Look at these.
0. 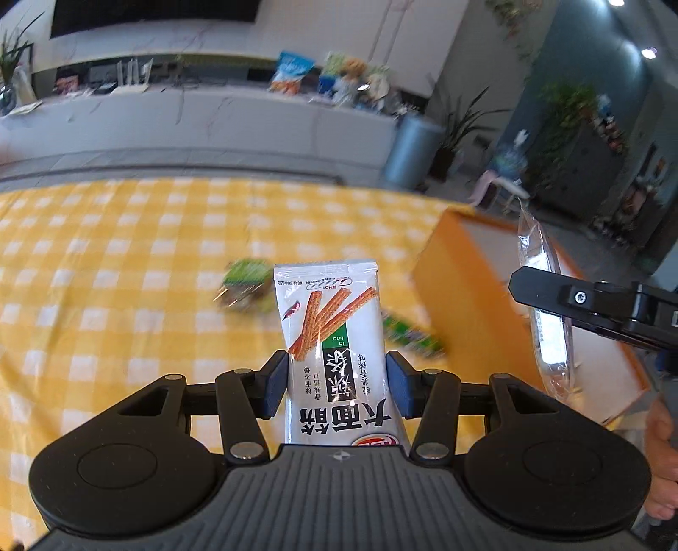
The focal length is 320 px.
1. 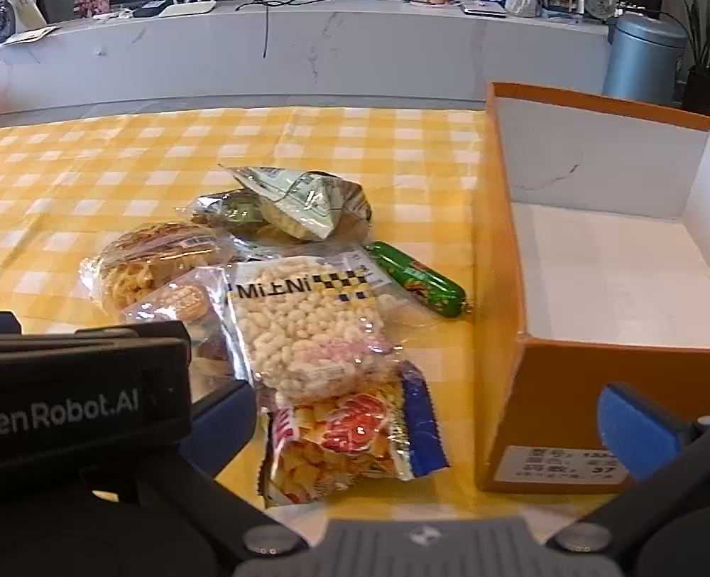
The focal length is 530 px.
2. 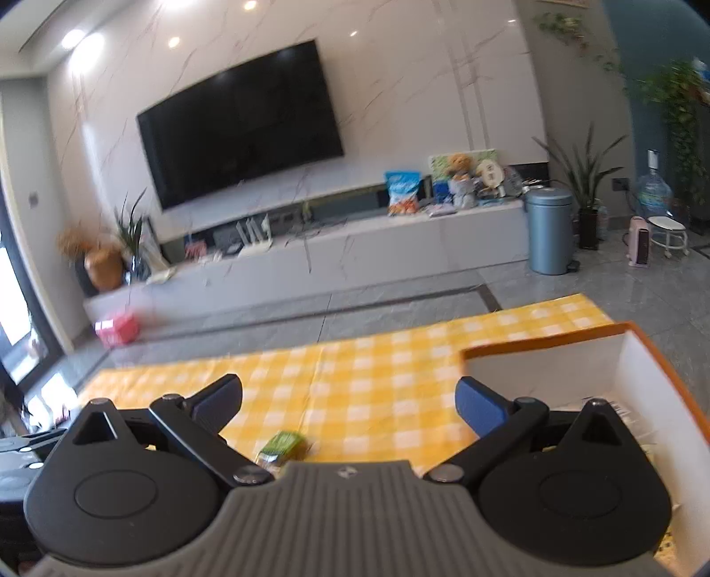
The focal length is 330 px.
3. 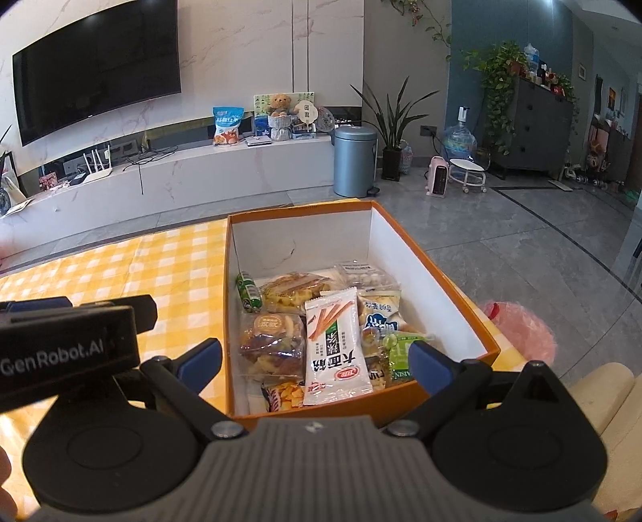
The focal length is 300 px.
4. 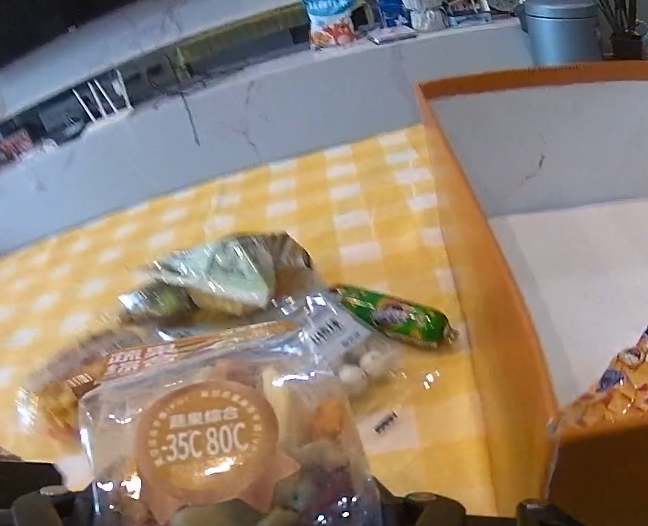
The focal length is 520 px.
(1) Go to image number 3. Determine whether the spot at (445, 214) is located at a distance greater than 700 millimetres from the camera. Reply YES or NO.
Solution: YES.
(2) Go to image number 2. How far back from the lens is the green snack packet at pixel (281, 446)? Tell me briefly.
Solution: I'd estimate 341 millimetres.
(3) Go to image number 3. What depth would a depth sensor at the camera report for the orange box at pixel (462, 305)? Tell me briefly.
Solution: Roughly 270 millimetres.
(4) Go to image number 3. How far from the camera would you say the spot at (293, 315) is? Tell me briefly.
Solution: Approximately 348 millimetres.
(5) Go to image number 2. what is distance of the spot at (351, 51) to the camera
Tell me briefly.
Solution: Roughly 1521 millimetres from the viewpoint.
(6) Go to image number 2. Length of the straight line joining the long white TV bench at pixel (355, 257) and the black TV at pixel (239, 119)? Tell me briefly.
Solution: Somewhere around 1061 millimetres.
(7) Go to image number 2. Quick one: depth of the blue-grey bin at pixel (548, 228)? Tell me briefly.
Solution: 1381 millimetres, roughly.
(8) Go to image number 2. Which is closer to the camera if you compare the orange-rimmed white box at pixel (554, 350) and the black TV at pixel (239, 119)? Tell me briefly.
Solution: Pretty sure it's the orange-rimmed white box.
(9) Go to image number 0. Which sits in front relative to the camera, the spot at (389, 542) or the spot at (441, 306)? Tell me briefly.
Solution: the spot at (389, 542)
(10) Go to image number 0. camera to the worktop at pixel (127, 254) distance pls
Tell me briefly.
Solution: It's about 318 millimetres away.
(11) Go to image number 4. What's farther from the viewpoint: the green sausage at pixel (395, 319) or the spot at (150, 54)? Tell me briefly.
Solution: I think the spot at (150, 54).
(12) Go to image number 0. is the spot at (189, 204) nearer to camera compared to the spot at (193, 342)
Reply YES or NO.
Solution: NO.
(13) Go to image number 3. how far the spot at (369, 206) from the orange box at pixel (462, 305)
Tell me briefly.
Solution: I get 224 millimetres.
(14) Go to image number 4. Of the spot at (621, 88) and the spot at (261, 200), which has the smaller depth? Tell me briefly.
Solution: the spot at (621, 88)
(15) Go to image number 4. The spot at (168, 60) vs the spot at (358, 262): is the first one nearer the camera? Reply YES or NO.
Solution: NO.
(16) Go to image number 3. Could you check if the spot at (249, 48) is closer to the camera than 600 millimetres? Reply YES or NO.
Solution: NO.
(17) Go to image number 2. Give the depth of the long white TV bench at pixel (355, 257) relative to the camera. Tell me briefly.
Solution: That's 1767 millimetres.
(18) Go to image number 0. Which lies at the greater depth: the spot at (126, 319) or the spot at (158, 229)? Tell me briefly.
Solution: The spot at (158, 229) is further away.
